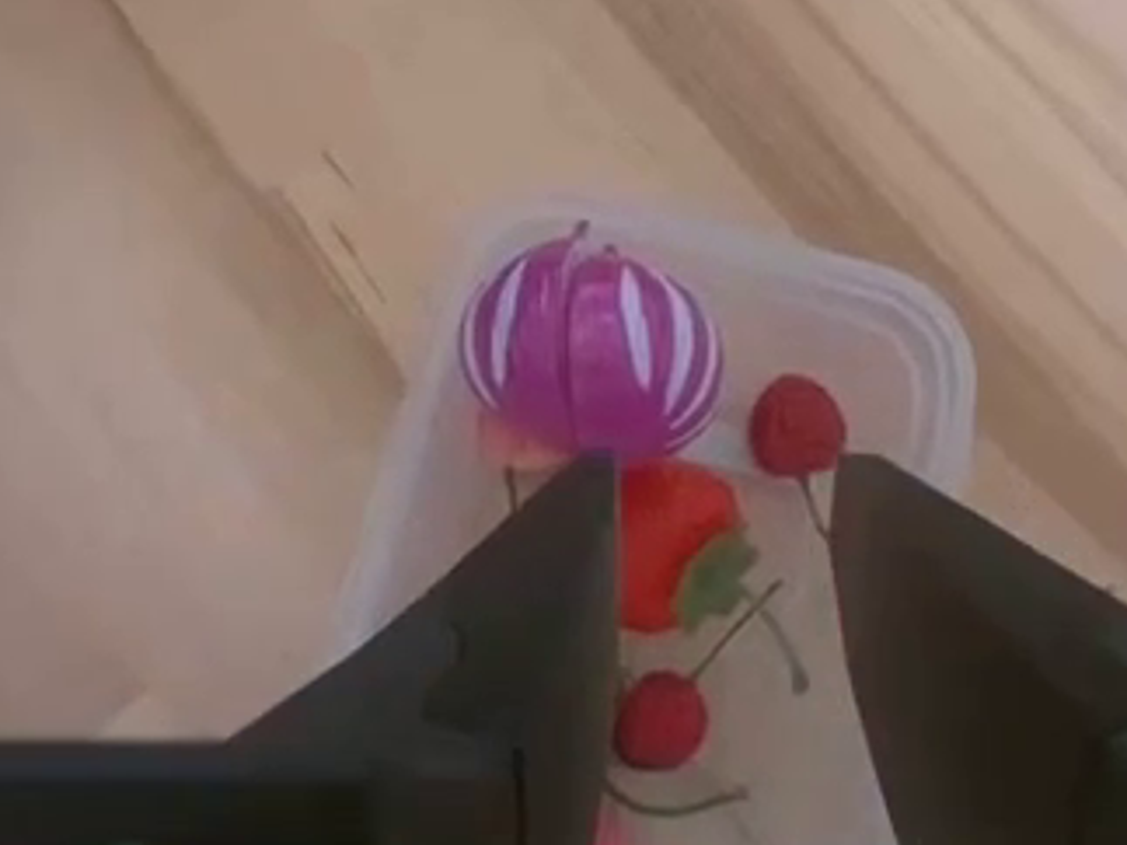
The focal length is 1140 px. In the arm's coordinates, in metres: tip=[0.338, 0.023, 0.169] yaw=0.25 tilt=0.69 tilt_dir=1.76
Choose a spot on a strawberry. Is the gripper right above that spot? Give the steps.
Strawberry: at (678, 532)
Spot straight below the gripper: (647, 600)
Offset right in the picture ≈ 0.007 m
Offset up in the picture ≈ 0.015 m
Picture right, in the arm's axes = (cos(yaw), sin(yaw)) = (cos(0.25), sin(0.25)) = (0.969, 0.247)
Picture up, in the arm's axes = (-sin(yaw), cos(yaw)) = (-0.247, 0.969)
Move = offset right × picture right + offset up × picture up = 0.007 × (0.969, 0.247) + 0.015 × (-0.247, 0.969) = (0.003, 0.016) m
New position = tip + move = (0.338, 0.023) + (0.003, 0.016) = (0.341, 0.039) m
Distance to move = √(0.003² + 0.016²) = 0.016 m
Lined up (within 0.02 m)? 0.016 < 0.02, so yes
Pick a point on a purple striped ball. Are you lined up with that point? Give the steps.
Purple striped ball: at (587, 347)
Spot straight below the gripper: (647, 600)
Offset right in the picture ≈ -0.015 m
Offset up in the picture ≈ 0.045 m
Picture right, in the arm's axes = (cos(yaw), sin(yaw)) = (cos(0.25), sin(0.25)) = (0.969, 0.247)
Picture up, in the arm's axes = (-sin(yaw), cos(yaw)) = (-0.247, 0.969)
Move = offset right × picture right + offset up × picture up = -0.015 × (0.969, 0.247) + 0.045 × (-0.247, 0.969) = (-0.026, 0.040) m
New position = tip + move = (0.338, 0.023) + (-0.026, 0.040) = (0.312, 0.063) m
Distance to move = √((-0.026)² + 0.040²) = 0.048 m
Lined up (within 0.02 m)? 0.048 ≥ 0.02, so no
